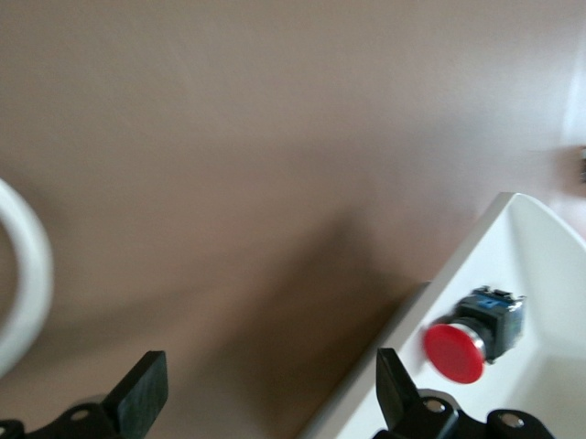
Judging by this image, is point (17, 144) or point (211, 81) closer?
point (17, 144)

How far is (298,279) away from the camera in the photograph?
0.345 meters

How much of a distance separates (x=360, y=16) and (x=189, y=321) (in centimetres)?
30.6

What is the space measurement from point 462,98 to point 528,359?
306mm

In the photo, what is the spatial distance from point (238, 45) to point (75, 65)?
10.9cm

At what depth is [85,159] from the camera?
0.220 metres

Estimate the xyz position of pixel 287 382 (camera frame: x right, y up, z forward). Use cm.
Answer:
(-0.9, -16.5, 36.7)

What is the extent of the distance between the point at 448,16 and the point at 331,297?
335 mm

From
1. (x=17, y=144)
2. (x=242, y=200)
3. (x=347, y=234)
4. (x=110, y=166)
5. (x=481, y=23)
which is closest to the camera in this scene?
(x=17, y=144)

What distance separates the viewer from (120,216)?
239mm

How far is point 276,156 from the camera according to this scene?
0.987ft

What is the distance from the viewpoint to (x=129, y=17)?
0.217m

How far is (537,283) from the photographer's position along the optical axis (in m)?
0.323

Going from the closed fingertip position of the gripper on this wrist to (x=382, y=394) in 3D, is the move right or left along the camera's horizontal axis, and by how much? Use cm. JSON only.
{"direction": "right", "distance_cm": 4.4}

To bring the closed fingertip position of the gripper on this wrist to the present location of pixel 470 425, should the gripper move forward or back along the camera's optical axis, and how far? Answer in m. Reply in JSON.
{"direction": "back", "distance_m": 0.062}

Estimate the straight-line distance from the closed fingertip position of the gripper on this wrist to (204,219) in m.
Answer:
0.142

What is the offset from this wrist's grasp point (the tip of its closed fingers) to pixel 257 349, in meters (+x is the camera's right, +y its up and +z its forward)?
(-0.026, -0.057, 0.170)

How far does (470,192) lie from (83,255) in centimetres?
47.1

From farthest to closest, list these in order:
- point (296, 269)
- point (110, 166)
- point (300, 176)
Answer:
1. point (296, 269)
2. point (300, 176)
3. point (110, 166)

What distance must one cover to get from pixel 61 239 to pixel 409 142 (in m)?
0.342

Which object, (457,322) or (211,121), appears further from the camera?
(211,121)

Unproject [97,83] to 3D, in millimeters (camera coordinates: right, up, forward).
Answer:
(-121, 85, 214)

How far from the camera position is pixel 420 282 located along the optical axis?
0.473 m

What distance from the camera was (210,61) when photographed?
25.1cm

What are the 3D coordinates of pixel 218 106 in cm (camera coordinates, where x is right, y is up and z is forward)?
(-5.7, 8.7, 26.2)

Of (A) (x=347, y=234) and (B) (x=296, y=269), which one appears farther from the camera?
(A) (x=347, y=234)

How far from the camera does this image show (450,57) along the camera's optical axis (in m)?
0.408
